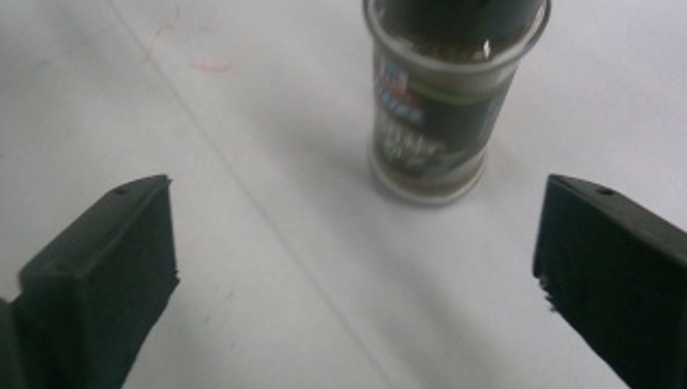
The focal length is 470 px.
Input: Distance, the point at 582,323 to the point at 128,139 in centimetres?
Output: 17.3 cm
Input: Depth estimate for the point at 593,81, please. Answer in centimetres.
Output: 18.7 cm
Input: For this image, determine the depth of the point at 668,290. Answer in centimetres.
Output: 7.1 cm
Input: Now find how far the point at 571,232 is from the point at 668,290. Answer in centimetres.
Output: 2.1 cm
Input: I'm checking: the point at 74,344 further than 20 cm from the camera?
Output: no
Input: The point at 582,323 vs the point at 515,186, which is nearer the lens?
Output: the point at 582,323
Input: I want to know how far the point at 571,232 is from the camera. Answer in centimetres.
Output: 9.0 cm
